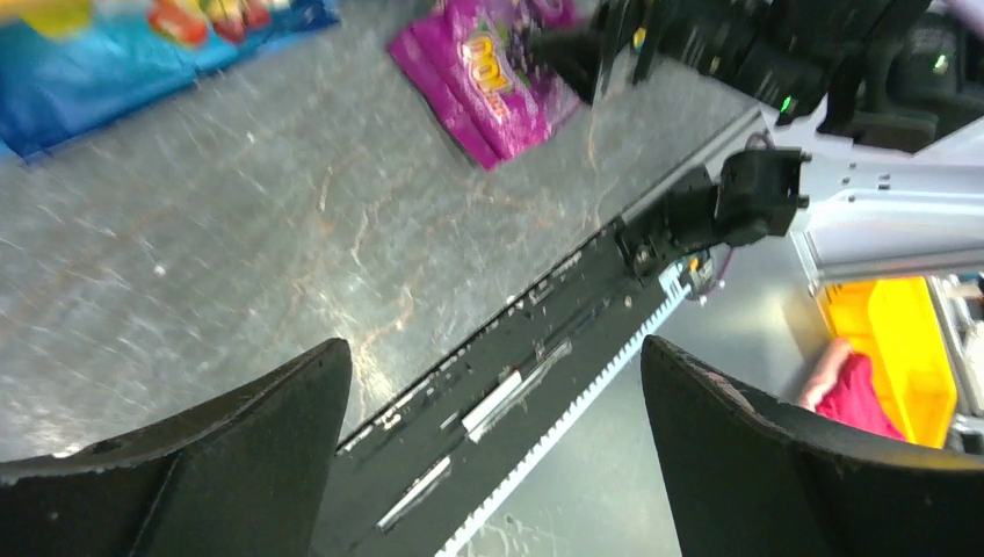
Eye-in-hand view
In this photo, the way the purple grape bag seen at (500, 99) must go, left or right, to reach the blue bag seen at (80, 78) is left.
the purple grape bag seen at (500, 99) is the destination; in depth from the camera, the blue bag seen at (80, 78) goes farther
